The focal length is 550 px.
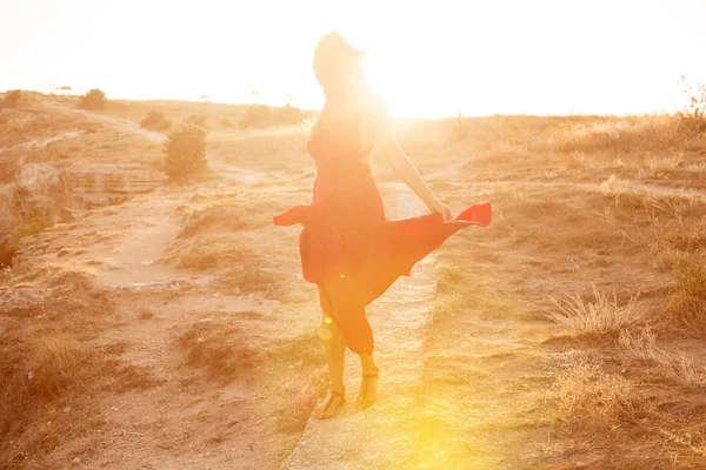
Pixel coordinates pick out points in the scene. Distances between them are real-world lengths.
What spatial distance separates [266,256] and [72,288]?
2701 millimetres

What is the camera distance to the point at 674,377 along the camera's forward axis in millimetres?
3459

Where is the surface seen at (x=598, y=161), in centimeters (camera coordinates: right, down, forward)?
(581, -174, 1295)

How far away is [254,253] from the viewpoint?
8484mm

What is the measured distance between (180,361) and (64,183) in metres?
17.5

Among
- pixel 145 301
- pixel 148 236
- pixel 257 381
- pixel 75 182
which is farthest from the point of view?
pixel 75 182

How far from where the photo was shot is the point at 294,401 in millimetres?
4195

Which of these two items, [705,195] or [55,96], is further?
[55,96]

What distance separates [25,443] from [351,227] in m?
3.76

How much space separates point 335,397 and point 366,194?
132 centimetres

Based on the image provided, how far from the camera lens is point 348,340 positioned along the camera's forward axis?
3.31 meters

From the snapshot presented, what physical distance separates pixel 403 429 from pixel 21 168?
23606mm

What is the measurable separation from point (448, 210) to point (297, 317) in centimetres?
311

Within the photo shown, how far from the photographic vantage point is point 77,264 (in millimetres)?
9172

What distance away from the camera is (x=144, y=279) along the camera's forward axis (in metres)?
8.48

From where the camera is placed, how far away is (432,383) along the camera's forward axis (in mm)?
3785

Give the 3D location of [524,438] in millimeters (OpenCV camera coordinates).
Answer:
(948, 1130, 3025)

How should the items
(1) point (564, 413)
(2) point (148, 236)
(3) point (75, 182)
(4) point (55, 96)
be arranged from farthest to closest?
1. (4) point (55, 96)
2. (3) point (75, 182)
3. (2) point (148, 236)
4. (1) point (564, 413)

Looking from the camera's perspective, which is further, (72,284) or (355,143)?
(72,284)

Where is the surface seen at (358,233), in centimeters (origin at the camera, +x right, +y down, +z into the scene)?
(3, -1, 331)

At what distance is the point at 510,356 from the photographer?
4.27 m

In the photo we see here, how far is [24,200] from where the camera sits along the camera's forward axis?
20375 mm

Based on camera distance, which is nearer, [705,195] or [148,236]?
[705,195]
